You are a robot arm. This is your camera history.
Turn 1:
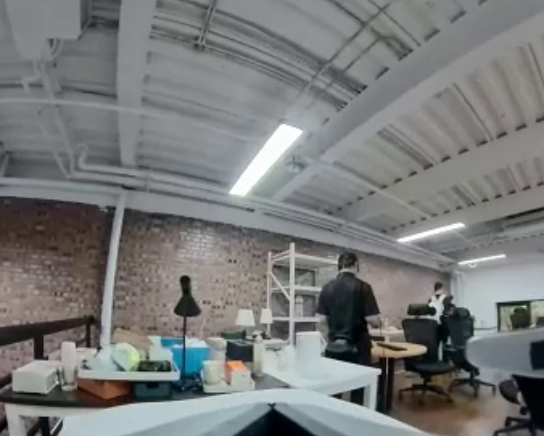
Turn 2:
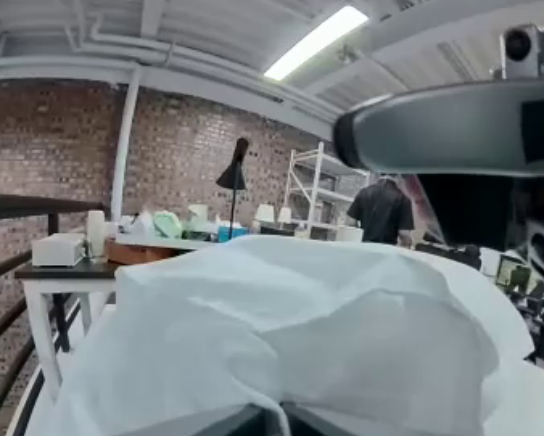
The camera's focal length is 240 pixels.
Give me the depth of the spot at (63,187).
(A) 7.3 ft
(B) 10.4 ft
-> A
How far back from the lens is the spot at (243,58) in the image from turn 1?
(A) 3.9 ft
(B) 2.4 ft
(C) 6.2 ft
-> C
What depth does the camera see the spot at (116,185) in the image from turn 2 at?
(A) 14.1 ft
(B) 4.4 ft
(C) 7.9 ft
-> C
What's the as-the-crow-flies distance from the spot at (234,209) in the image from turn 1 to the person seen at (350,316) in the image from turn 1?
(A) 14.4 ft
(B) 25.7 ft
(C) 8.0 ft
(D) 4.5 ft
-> C
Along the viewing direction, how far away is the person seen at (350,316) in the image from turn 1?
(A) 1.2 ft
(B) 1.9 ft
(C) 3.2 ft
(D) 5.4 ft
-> D
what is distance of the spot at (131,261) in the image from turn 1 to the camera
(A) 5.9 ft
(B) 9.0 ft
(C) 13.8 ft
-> B
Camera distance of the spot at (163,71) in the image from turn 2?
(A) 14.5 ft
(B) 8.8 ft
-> B
